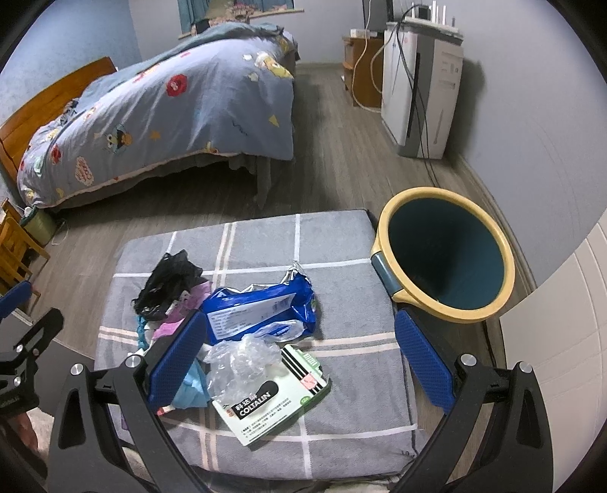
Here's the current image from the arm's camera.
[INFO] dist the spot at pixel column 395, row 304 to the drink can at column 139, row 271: can't see any drink can
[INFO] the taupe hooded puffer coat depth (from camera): not in the image
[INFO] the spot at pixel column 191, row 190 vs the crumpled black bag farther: the spot at pixel column 191, row 190
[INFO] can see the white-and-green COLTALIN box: yes
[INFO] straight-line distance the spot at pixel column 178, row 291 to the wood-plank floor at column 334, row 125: 1183 mm
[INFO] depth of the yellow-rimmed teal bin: 456 mm
